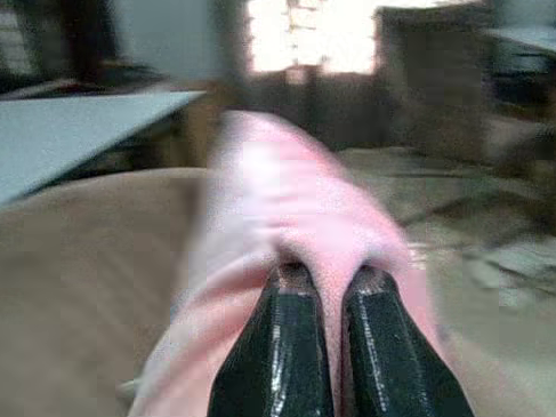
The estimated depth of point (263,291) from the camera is 80 mm.
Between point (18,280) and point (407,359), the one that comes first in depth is point (407,359).
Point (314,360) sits 64 mm from the camera.
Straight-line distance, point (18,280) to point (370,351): 526 mm.
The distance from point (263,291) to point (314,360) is 19 mm.
